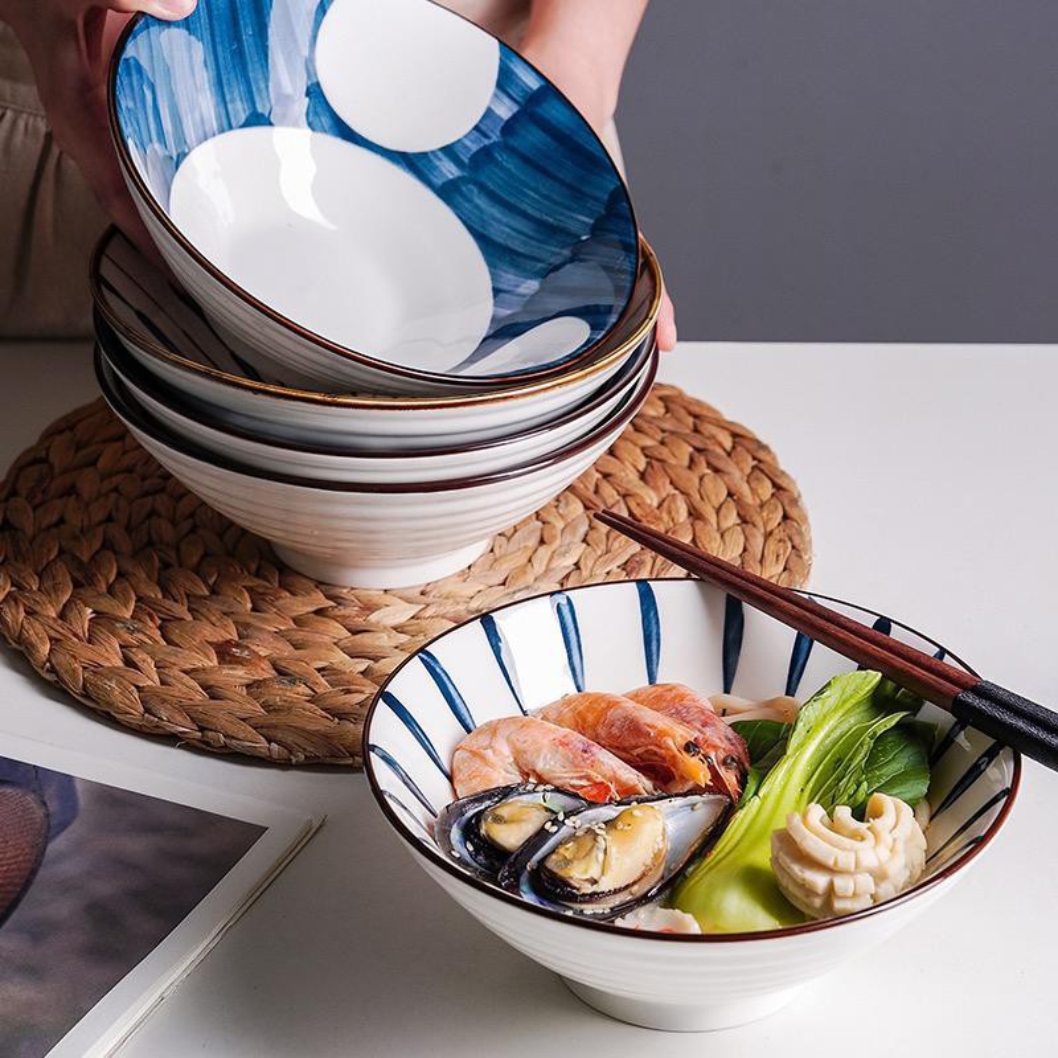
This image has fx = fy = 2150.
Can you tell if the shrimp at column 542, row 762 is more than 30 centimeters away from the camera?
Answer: Yes.
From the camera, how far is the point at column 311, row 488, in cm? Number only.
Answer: 75.7
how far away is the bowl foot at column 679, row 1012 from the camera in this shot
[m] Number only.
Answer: 0.647
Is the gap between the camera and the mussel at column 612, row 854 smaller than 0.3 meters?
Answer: No.
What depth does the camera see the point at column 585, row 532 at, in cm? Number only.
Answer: 91.2
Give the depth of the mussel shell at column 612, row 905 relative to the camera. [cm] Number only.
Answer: 63.1
